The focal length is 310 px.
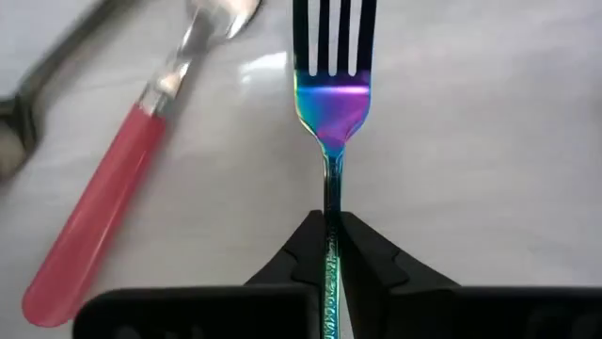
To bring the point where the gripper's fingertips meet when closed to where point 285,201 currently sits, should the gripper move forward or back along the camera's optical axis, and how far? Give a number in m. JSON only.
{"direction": "forward", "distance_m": 0.040}

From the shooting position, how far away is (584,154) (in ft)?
0.529

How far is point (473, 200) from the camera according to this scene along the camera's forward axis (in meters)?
0.160

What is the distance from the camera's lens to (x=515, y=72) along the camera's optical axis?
151 millimetres

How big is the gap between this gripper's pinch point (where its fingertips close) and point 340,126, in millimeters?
35

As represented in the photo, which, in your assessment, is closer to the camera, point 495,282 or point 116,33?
point 116,33

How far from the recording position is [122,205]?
0.138 metres

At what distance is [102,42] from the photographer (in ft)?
0.432

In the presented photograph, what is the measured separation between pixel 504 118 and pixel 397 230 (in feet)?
0.260

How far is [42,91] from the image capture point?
5.21 inches

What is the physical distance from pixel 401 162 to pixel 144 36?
0.133 meters

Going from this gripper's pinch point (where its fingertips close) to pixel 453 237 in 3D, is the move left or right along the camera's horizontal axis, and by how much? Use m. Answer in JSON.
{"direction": "right", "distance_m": 0.070}

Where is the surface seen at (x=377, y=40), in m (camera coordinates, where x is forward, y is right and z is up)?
(0.144, 0.035, 0.063)

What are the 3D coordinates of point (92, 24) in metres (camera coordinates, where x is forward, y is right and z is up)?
(0.132, -0.093, 0.065)

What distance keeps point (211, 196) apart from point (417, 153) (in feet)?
0.341

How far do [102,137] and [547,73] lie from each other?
0.716 ft

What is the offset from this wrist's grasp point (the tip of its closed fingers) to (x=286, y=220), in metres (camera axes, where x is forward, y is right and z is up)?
(0.042, -0.019, -0.005)

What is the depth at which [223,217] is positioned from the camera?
148 millimetres

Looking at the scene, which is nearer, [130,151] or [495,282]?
[130,151]

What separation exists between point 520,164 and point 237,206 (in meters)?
0.148

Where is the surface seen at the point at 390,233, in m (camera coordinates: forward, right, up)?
(0.158, 0.045, -0.031)

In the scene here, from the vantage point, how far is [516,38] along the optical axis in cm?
14.9

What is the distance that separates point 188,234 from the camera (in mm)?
147

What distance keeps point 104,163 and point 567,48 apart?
0.231 m
